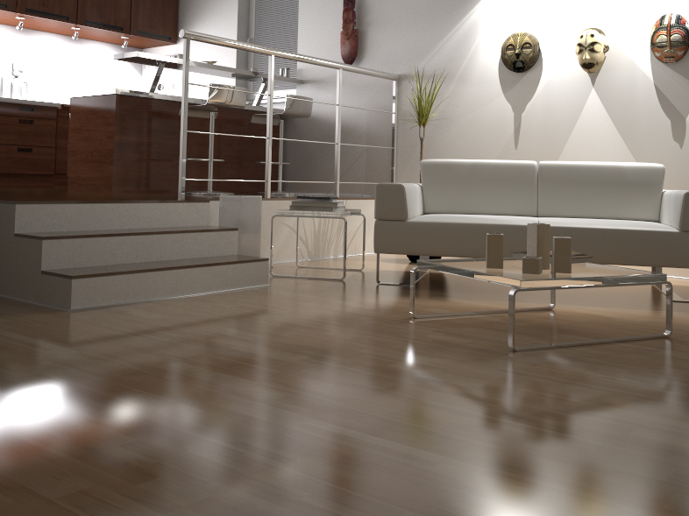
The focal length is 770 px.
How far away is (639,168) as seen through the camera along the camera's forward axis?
4.56m

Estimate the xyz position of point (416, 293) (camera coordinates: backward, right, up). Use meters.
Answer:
(-4.12, 0.38, -0.18)

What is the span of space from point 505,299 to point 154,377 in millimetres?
2194

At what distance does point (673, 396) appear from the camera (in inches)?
89.3

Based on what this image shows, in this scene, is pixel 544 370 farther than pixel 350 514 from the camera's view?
Yes

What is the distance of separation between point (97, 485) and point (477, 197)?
3.55 m

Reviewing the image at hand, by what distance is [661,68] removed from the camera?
506 centimetres

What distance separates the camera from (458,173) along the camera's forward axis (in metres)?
4.79

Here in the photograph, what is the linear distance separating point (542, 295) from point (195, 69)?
356 centimetres

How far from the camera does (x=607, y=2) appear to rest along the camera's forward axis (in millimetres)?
5238

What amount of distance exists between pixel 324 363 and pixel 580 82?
3.72m

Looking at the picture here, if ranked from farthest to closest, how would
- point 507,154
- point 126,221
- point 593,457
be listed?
point 507,154, point 126,221, point 593,457

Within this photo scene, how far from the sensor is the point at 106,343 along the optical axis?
2.74 metres

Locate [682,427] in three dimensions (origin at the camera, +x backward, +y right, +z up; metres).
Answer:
(-1.98, 0.83, -0.41)

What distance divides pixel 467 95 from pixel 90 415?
15.3 ft

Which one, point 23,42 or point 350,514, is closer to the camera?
point 350,514

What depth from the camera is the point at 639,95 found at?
5.17 m

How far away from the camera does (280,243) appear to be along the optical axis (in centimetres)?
542

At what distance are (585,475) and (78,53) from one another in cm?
757

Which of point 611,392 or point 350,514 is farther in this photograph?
point 611,392

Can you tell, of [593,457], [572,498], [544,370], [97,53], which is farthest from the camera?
[97,53]

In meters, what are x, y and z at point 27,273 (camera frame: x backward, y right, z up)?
(-3.56, -1.45, -0.07)

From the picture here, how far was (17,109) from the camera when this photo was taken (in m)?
6.85
